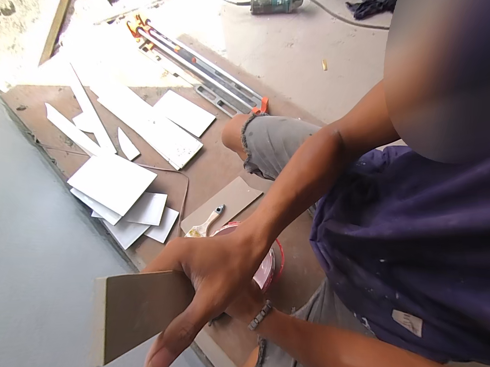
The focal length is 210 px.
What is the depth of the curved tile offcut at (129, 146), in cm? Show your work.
Endpoints: (118, 128), (139, 155)
True size ≈ 13.3 cm
Apparent size = √((139 - 118)² + (155 - 128)²) = 34 px
Distance from the camera = focal length × true size / apparent size = 210 × 13.3 / 34 = 82.1 cm
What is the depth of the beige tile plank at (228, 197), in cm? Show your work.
Endpoints: (185, 232), (247, 184)
True size ≈ 26.5 cm
Apparent size = √((247 - 185)² + (232 - 184)²) = 78 px
Distance from the camera = focal length × true size / apparent size = 210 × 26.5 / 78 = 71.3 cm
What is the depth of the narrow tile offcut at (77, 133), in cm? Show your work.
Endpoints: (45, 103), (113, 153)
True size ≈ 33.6 cm
Apparent size = √((113 - 45)² + (153 - 103)²) = 84 px
Distance from the camera = focal length × true size / apparent size = 210 × 33.6 / 84 = 84.0 cm
